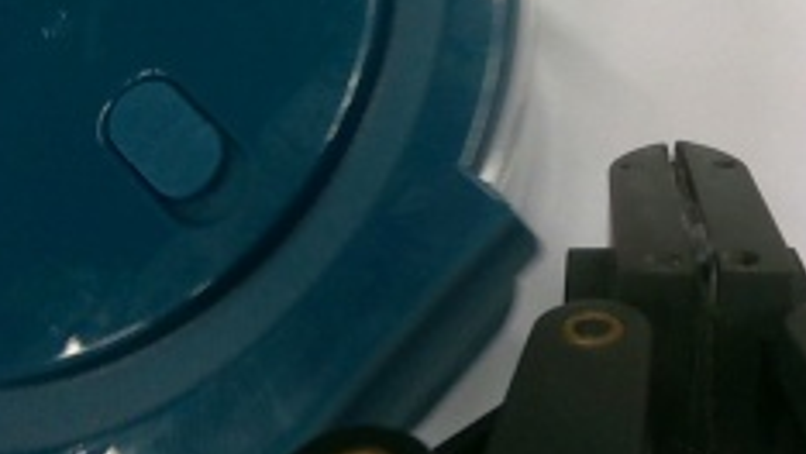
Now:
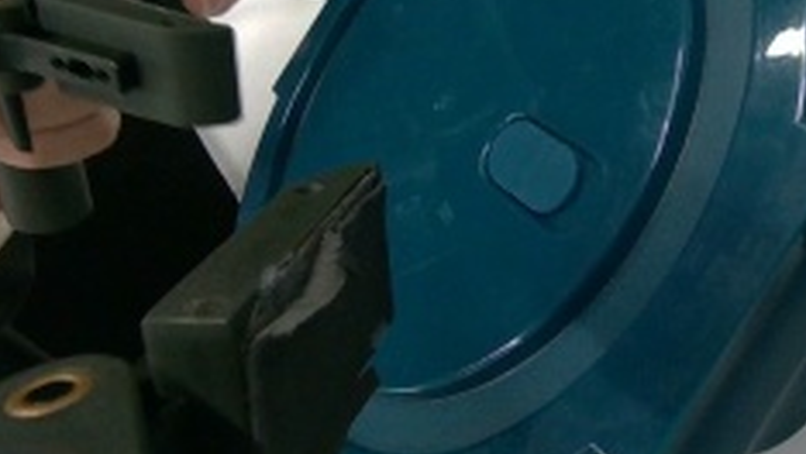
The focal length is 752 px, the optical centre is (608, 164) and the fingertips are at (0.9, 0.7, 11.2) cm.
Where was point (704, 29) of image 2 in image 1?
[387, 34]
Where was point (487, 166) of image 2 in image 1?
[107, 127]
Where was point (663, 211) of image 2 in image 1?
[311, 222]
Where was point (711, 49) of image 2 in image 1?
[390, 60]
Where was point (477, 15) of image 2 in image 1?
out of view
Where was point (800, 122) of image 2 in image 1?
[465, 168]
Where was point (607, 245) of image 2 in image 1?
[243, 249]
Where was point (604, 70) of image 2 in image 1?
[270, 48]
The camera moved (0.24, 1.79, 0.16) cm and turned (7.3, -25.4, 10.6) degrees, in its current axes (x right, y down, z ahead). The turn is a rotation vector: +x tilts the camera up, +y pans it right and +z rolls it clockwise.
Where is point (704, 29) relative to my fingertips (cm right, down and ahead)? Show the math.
In image 1: (387, 34)
Lens distortion: small
Without the rotation = (387, 34) rotated by (-7.3, 25.4, -10.6) degrees = (716, 145)
Shift in y = 145 - 29 = 116 px
Pixels from centre = 145 - 164 = -19 px
Depth = (focal length * move down - pixels from centre * move ahead) / shift = (752 * 1.79 - (-19) * 0.16) / 116 = (1346.08 - (-3.04)) / 116 = 1349.12 / 116 = 11.6 cm
Right of the camera = (x - centre x) * depth / focal length = (704 - 608) * 11.6 / 752 = 1.5 cm
Down from the camera = (y - centre y) * depth / focal length = (29 - 164) * 11.6 / 752 = -2.1 cm
Offset = (right, down, depth) - fingertips = (1.5, -2.1, 11.6) - (0.9, 0.7, 11.2) = (0.6, -2.8, 0.4) cm
Would closing now pinch that exact spot? no
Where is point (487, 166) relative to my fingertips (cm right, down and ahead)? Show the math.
In image 1: (107, 127)
Lens distortion: small
Without the rotation = (107, 127) rotated by (-7.3, 25.4, -10.6) degrees = (505, 273)
Shift in y = 273 - 166 = 107 px
Pixels from centre = 273 - 164 = 109 px
Depth = (focal length * move down - pixels from centre * move ahead) / shift = (752 * 1.79 - 109 * 0.16) / 107 = (1346.08 - 17.44) / 107 = 1328.64 / 107 = 12.4 cm
Right of the camera = (x - centre x) * depth / focal length = (487 - 608) * 12.4 / 752 = -2.0 cm
Down from the camera = (y - centre y) * depth / focal length = (166 - 164) * 12.4 / 752 = 0.0 cm
Offset = (right, down, depth) - fingertips = (-2.0, 0.0, 12.4) - (0.9, 0.7, 11.2) = (-2.9, -0.7, 1.2) cm
Would closing now pinch that exact spot? maybe
